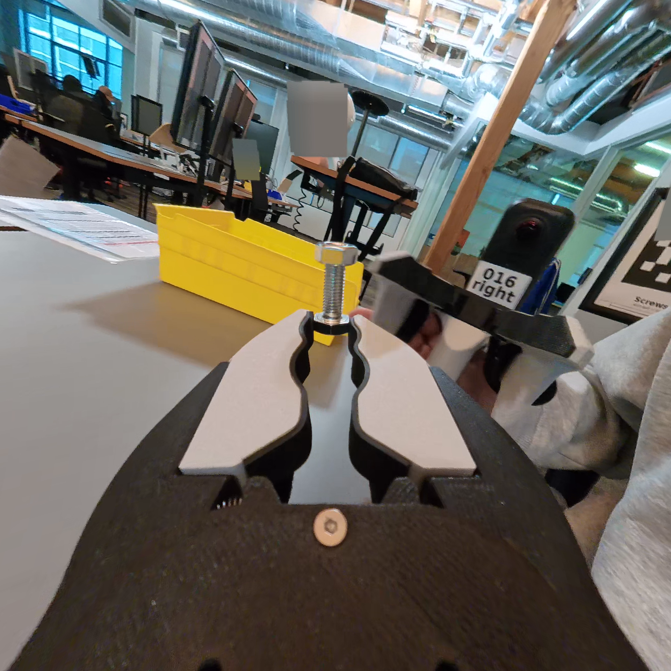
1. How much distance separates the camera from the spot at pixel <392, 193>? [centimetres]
151.5 cm.
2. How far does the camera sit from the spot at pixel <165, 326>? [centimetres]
31.5 cm.
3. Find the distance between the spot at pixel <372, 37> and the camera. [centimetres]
356.6 cm.
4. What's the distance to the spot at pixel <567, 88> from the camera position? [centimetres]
259.7 cm.
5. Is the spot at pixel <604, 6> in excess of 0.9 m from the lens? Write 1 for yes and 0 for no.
1
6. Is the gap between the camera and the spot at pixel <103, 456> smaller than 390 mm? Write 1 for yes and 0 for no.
1
